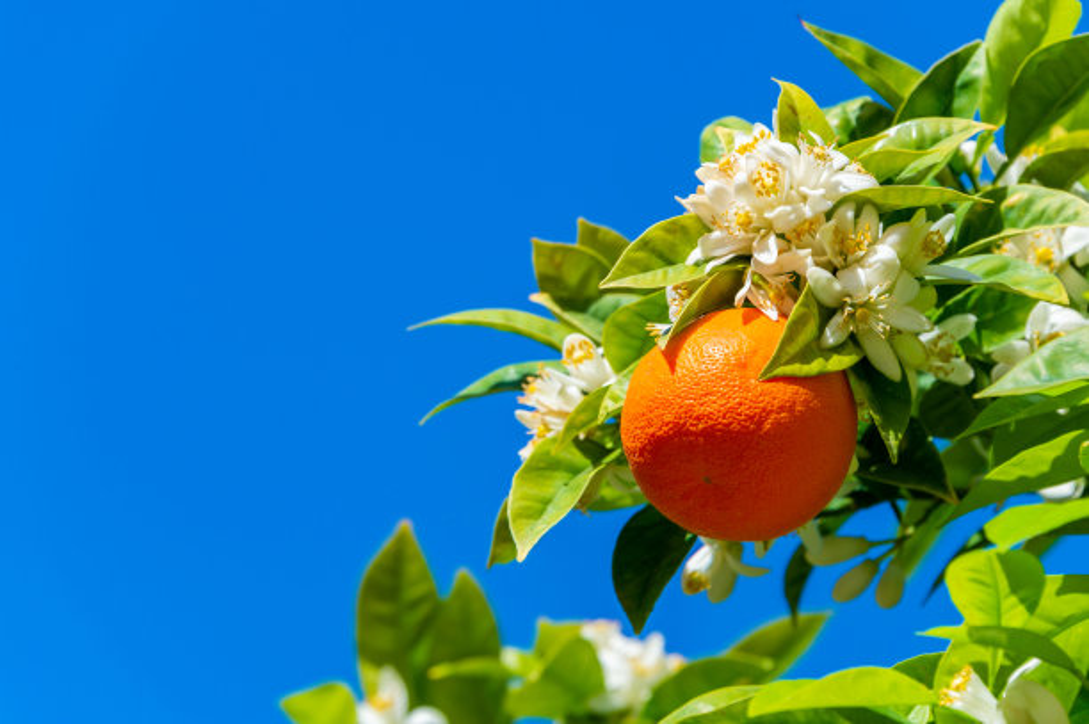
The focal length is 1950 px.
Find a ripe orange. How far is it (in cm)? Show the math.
Location: (735, 431)
Edges: (637, 367), (833, 495)
Size in pixels = √((833 − 637)² + (495 − 367)²) = 234 px
Physical size ≈ 6.8 cm
Depth = focal length × physical size ÷ size in pixels = 1950 × 6.8 ÷ 234 = 56.7 cm
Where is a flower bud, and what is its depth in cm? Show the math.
Location: (838, 550)
Edges: (806, 559), (869, 541)
Size in pixels = √((869 − 806)² + (559 − 541)²) = 66 px
Physical size ≈ 2.3 cm
Depth = focal length × physical size ÷ size in pixels = 1950 × 2.3 ÷ 66 = 68.0 cm
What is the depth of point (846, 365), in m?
0.575
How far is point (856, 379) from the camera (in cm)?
59.1
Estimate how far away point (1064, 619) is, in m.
0.528
